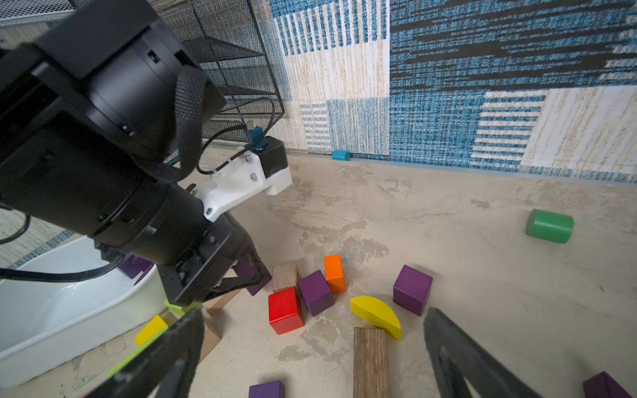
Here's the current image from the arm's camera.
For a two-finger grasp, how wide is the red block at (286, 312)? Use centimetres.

approximately 3.5 cm

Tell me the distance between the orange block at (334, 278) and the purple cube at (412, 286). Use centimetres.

approximately 8.0 cm

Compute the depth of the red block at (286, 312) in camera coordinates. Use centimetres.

approximately 23.3 cm

